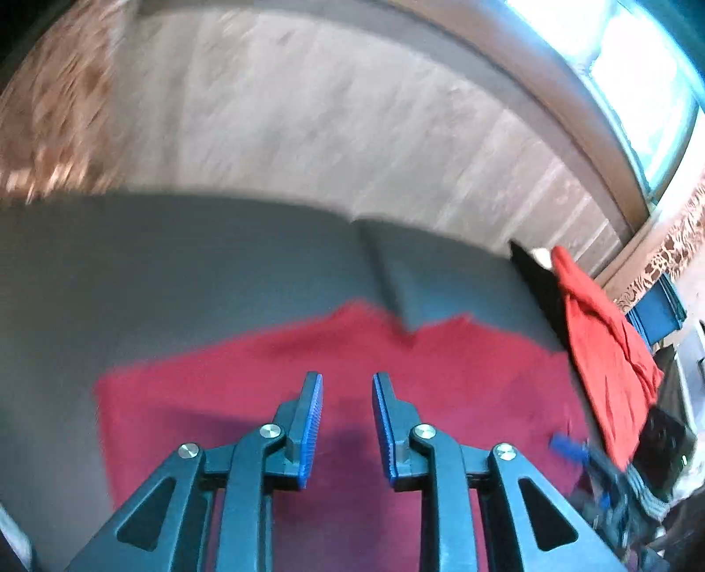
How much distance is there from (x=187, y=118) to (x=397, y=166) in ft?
1.124

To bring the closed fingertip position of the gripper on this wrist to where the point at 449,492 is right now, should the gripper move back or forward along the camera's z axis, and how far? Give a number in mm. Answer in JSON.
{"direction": "back", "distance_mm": 79}

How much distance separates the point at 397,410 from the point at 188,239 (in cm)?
26.7

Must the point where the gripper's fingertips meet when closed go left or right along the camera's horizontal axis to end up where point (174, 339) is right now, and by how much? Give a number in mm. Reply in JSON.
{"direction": "left", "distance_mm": 134}

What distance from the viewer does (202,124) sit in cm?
28.7

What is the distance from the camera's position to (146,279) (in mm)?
204

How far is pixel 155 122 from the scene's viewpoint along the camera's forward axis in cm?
25.4

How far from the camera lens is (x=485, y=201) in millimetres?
484

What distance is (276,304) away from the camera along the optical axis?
0.241 metres

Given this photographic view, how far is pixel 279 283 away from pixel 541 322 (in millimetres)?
407

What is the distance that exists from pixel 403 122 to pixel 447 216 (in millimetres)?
228

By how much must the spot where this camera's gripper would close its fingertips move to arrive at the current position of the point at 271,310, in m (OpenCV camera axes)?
(-0.066, -0.029, 0.105)

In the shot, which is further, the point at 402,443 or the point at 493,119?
the point at 493,119

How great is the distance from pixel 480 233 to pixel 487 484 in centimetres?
61.0

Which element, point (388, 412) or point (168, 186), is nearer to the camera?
point (388, 412)

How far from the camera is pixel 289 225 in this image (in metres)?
0.320

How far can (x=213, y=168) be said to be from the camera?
1.147 feet

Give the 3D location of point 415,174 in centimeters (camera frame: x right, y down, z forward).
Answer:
(12.3, -22.4, 42.5)

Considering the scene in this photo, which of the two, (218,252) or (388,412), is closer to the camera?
(388,412)

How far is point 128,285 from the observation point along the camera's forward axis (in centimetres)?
19.3

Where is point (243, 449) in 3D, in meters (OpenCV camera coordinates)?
(-0.030, 0.043, 0.067)

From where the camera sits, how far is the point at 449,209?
497mm

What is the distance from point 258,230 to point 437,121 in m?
0.324

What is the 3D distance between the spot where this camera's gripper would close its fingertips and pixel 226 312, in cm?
13.6

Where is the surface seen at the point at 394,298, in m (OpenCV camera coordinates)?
(0.053, -0.005, 0.288)
